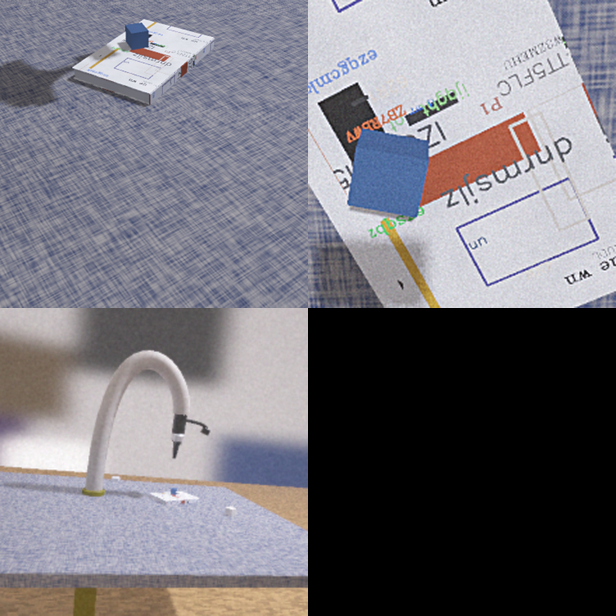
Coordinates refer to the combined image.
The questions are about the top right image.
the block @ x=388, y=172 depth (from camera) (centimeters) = 25.5
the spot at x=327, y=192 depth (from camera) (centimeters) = 28.2
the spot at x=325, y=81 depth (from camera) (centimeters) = 26.7
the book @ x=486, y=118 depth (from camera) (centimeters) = 27.5
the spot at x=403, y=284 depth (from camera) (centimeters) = 29.8
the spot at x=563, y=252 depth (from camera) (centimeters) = 29.6
